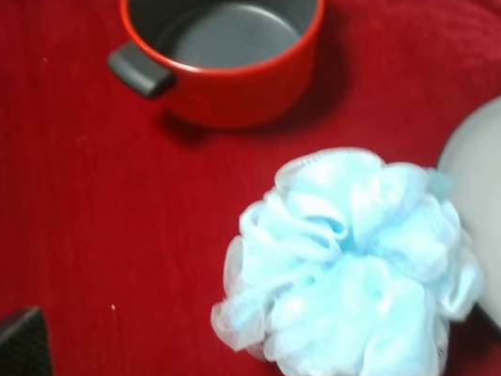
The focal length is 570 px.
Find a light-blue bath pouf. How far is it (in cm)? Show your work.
Pixel: (348, 274)
Edges: (233, 241), (471, 309)
Apparent size = √((471 - 233)² + (309 - 241)²) = 248 px
Physical size ≈ 13.4 cm
Depth = focal length × physical size / apparent size = 570 × 13.4 / 248 = 30.8 cm
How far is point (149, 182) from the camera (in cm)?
42.3
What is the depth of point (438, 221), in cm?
30.0
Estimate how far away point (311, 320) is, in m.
0.288
